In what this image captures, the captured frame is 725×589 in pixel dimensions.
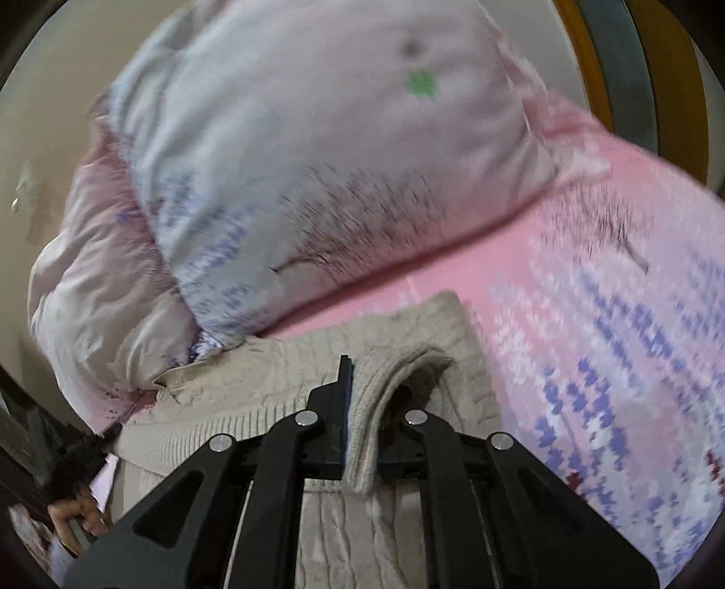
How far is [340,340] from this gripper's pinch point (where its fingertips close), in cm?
7.1

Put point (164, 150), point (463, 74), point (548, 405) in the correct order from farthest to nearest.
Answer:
point (164, 150) → point (463, 74) → point (548, 405)

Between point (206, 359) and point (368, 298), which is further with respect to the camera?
point (206, 359)

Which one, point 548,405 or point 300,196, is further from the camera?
point 300,196

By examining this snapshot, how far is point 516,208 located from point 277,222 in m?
0.190

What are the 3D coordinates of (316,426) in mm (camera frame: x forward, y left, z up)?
(77, 13, -39)

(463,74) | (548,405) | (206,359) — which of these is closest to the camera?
(548,405)

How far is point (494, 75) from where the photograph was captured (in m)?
0.146

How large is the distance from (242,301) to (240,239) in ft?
0.194

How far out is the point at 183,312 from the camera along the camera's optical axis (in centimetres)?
28.7

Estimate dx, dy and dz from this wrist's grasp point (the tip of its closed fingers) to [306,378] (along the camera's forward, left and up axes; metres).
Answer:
(0.061, 0.040, -0.022)

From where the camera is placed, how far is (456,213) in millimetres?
190

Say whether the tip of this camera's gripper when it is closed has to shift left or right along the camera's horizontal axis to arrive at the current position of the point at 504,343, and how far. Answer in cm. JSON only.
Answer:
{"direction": "right", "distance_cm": 8.1}

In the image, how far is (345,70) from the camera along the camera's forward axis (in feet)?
0.451

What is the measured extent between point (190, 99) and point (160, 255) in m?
0.189

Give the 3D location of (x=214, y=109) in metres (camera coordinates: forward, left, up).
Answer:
(0.154, 0.111, 0.141)

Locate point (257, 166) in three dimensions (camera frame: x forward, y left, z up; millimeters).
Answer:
(170, 73, 91)

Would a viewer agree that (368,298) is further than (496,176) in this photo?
Yes

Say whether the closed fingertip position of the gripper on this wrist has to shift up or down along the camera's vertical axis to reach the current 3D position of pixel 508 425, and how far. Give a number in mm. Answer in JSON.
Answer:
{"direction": "down", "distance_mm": 27}

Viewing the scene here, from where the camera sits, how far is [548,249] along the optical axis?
165 mm

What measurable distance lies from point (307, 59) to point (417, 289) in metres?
0.188

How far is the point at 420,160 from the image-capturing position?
16.6 cm

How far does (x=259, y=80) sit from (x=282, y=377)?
0.224 metres

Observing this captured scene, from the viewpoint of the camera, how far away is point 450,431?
0.072 meters

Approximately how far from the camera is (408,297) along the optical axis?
20.7 cm

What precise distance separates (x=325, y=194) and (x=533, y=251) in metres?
0.153

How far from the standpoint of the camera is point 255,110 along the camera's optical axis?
0.498 feet
